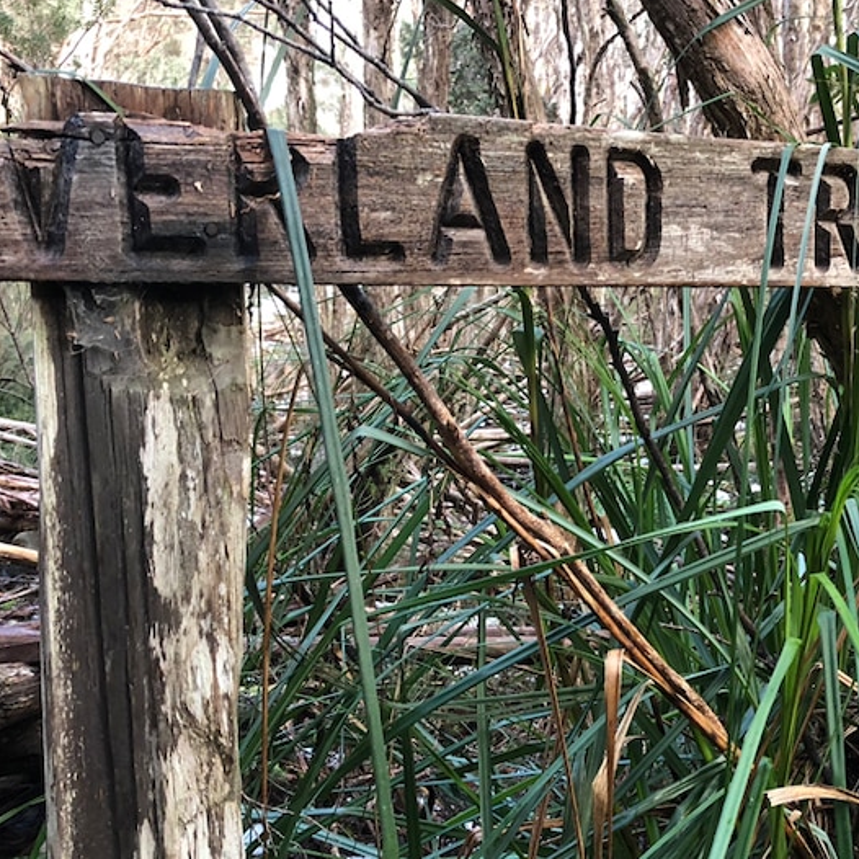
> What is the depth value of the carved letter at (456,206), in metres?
It's roughly 0.993 metres from the lens.
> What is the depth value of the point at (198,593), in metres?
It's roughly 0.949 metres from the lens.
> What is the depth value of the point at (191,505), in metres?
It's roughly 0.948 metres from the lens.
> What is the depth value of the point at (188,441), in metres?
It's roughly 0.946 metres from the lens.
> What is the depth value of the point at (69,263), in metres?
It's roughly 0.904 metres from the lens.
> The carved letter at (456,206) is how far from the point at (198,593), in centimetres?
Looks like 27.8 centimetres.
